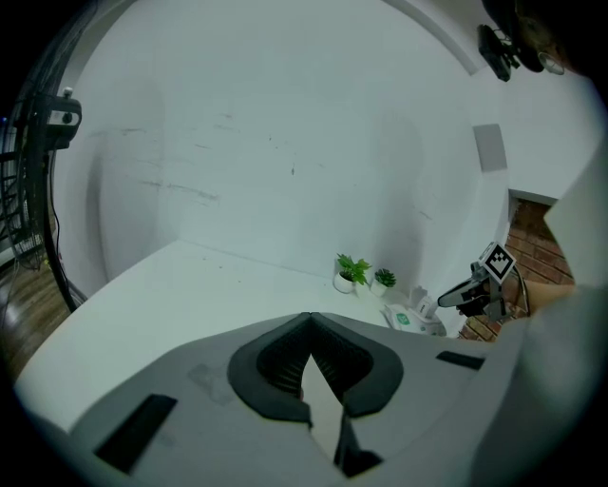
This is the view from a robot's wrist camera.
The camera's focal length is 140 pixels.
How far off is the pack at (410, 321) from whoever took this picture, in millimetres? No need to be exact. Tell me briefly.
253 millimeters or so.
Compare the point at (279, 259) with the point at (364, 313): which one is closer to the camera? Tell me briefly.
I'd say the point at (364, 313).
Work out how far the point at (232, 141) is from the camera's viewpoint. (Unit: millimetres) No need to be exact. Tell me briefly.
The depth is 274 millimeters.
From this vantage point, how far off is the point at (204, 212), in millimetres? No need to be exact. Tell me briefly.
It's about 315 millimeters away.
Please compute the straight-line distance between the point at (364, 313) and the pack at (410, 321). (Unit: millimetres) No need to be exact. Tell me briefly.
Just about 109 millimeters.
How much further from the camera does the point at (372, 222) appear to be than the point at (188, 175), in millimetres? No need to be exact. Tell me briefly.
Close to 113 millimeters.
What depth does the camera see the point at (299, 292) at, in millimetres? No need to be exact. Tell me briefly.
Depth: 318 millimeters.
